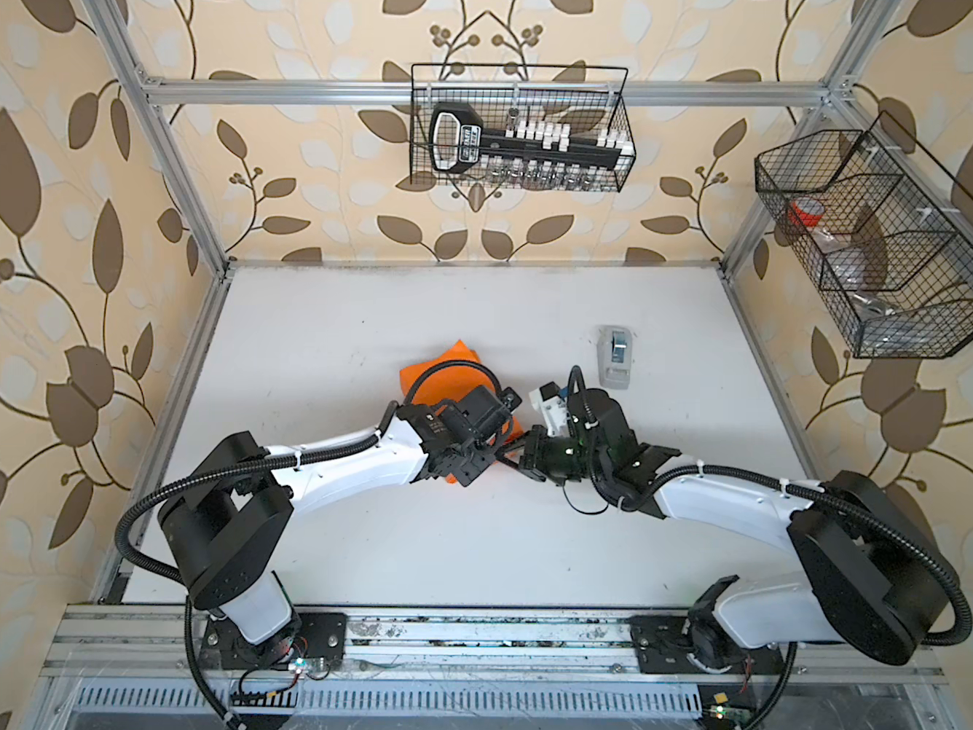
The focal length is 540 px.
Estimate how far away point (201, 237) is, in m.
1.186
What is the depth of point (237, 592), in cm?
46.9
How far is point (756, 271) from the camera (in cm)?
118.6
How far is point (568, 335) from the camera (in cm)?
109.2
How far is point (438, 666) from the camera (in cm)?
74.0
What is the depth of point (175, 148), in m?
1.036
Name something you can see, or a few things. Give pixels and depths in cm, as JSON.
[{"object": "red capped item in basket", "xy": [804, 210], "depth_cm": 88.8}, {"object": "aluminium base rail", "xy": [113, 661], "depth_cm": 74.2}, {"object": "black tool set in basket", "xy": [457, 142], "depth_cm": 86.1}, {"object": "white tape dispenser", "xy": [615, 342], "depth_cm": 102.3}]
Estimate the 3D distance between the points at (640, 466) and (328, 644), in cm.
49.4
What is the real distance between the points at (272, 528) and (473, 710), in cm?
48.0
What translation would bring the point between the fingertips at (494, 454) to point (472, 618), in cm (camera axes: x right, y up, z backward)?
-4.0, -22.3, 6.7
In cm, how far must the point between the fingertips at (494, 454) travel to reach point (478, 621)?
23.8
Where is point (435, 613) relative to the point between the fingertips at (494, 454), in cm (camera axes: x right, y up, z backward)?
-9.4, -21.5, 6.6
